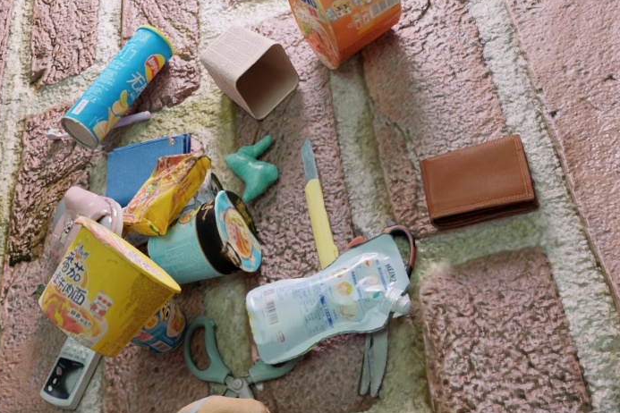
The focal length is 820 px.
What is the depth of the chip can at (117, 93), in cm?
129.3
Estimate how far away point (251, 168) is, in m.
1.120
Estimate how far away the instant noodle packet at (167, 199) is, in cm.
107.0
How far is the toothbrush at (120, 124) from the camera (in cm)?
132.8
